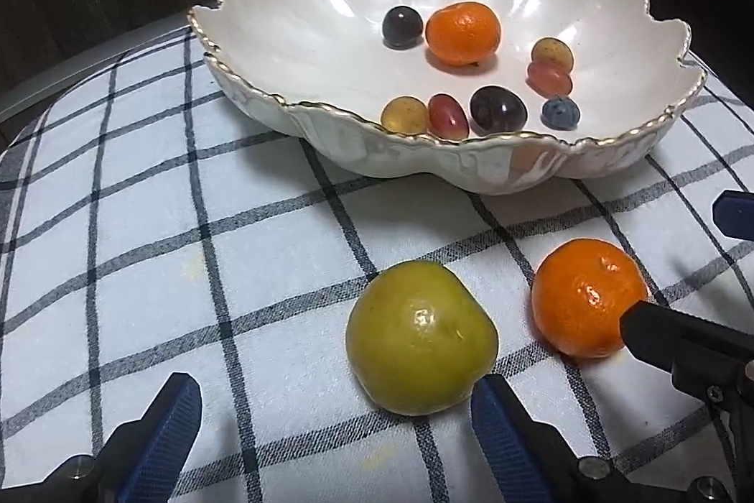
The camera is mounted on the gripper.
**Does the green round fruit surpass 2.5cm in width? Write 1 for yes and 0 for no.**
1

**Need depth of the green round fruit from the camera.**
11.9cm

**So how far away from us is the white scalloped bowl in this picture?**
25.8cm

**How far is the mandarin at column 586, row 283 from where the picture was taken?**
13.1cm

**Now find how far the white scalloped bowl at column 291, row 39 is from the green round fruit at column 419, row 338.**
22.3cm

